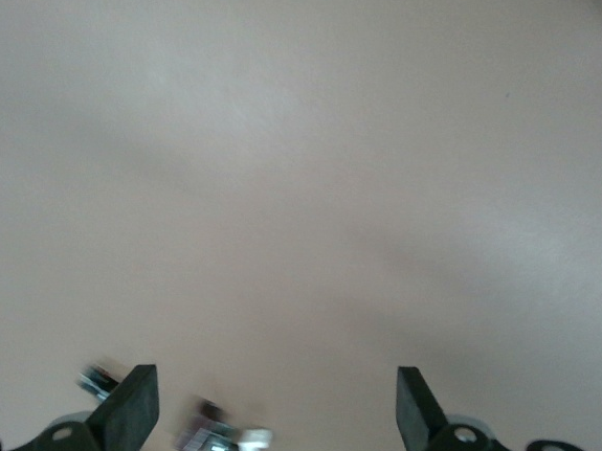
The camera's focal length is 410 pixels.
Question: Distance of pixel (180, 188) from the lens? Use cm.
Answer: About 44.9 cm

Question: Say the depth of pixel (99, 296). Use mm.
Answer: About 475 mm

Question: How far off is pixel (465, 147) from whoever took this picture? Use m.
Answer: About 0.416 m

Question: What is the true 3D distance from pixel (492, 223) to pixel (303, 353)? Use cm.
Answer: About 25.2 cm

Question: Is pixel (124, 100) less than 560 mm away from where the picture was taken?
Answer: Yep

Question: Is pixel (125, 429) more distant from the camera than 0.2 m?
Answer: Nope

